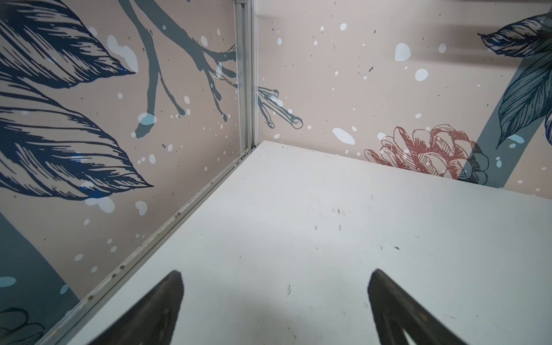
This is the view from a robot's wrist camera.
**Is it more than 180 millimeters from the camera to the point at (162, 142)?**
yes

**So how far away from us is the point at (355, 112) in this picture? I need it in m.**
Looks like 0.486 meters.

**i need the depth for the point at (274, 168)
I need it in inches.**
Around 17.9 inches.

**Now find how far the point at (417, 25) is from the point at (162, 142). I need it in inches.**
Around 20.8 inches.

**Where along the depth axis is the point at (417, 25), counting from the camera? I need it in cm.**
Looks like 38.4 centimeters.

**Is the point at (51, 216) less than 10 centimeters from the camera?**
no

